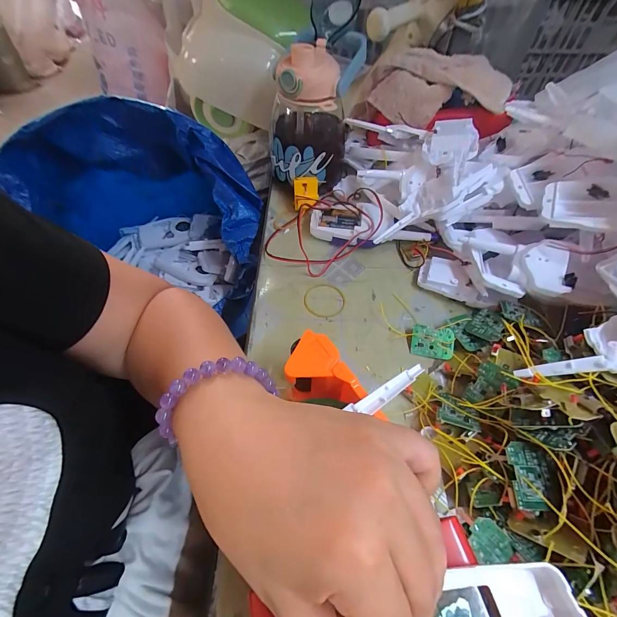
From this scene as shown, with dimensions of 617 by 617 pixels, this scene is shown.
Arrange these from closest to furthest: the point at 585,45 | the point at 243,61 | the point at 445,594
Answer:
the point at 445,594
the point at 243,61
the point at 585,45

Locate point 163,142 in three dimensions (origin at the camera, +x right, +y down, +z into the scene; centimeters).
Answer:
(-21.1, -24.1, 45.9)

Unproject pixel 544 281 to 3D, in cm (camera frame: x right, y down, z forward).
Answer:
(23.5, -2.7, 31.4)

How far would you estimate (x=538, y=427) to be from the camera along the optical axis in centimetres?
23.2

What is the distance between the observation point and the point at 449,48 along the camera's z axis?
0.467 metres

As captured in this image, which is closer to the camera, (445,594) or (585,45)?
(445,594)

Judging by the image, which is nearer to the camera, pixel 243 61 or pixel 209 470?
pixel 209 470

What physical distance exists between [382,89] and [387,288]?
0.311 m

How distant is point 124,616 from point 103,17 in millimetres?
1737

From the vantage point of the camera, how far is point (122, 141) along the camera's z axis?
459 mm

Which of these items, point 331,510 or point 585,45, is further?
point 585,45

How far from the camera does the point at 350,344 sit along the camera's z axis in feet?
1.119

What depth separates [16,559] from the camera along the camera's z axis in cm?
15.6

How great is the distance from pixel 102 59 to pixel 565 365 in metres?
1.852

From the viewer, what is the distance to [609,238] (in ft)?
0.960

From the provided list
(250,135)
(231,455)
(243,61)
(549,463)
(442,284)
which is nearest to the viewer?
(231,455)

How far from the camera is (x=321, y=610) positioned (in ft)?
0.396

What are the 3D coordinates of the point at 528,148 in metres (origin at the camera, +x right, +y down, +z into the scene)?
(0.274, -0.200, 0.395)

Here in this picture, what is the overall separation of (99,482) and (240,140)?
642 mm

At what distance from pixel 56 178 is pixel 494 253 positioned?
0.587 metres

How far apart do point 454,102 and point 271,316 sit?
40.5 centimetres

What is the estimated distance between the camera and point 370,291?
15.17 inches

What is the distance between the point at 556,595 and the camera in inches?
5.76
